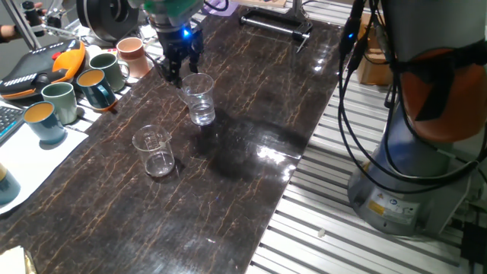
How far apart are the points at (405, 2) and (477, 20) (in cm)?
8.9
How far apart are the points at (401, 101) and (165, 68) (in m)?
0.488
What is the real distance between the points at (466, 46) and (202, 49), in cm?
56.2
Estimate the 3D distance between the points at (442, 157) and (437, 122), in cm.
7.2
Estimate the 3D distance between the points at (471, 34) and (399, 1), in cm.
9.8
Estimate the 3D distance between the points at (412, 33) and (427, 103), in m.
0.098
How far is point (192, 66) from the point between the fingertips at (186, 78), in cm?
3.3
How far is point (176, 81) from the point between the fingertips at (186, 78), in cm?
4.3
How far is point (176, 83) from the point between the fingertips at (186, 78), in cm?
4.5
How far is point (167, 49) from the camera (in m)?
0.757
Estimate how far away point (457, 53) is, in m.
0.450
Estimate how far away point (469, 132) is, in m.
0.483
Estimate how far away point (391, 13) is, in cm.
48.5
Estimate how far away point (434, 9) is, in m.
0.440
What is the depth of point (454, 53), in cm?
45.1
